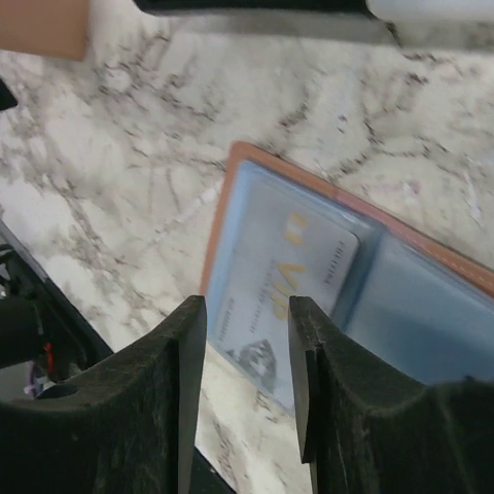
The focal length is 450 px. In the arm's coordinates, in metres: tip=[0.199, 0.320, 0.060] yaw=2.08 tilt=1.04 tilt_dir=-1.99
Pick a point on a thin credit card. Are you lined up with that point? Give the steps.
Thin credit card: at (293, 252)
Going straight down, the gripper lands at: (316, 289)
Offset right in the picture ≈ -0.011 m
Offset up in the picture ≈ 0.014 m
Picture right, in the arm's axes = (cos(yaw), sin(yaw)) = (cos(2.08), sin(2.08)) = (-0.487, 0.873)
Picture up, in the arm's axes = (-sin(yaw), cos(yaw)) = (-0.873, -0.487)
Move = offset right × picture right + offset up × picture up = -0.011 × (-0.487, 0.873) + 0.014 × (-0.873, -0.487) = (-0.007, -0.016) m
Goal = tip + move = (0.199, 0.320) + (-0.007, -0.016) = (0.192, 0.304) m
Distance to move = √((-0.007)² + (-0.016)²) = 0.017 m
Lined up (within 0.02 m)? 0.017 < 0.02, so yes
